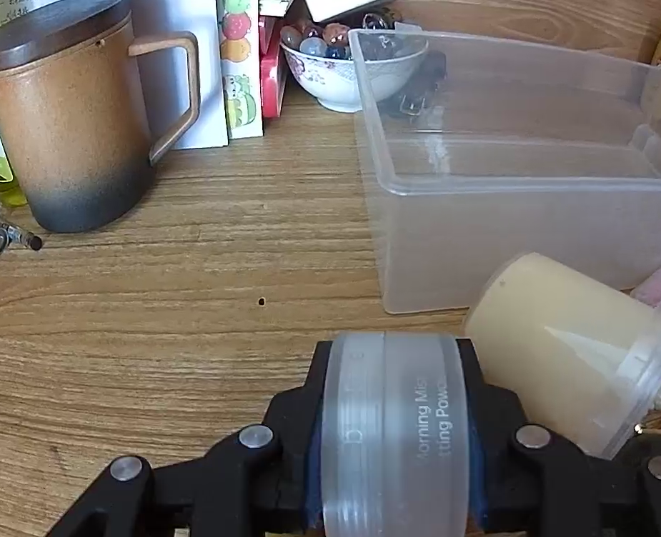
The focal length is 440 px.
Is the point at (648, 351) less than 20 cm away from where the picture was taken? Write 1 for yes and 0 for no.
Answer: 1
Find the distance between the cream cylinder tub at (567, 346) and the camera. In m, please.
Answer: 0.108 m.
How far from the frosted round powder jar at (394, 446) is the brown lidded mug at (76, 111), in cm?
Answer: 19.3 cm.
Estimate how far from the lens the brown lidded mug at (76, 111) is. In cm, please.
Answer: 17.2 cm.
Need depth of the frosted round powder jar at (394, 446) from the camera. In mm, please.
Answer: 79 mm.
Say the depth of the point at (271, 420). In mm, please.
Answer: 90 mm.
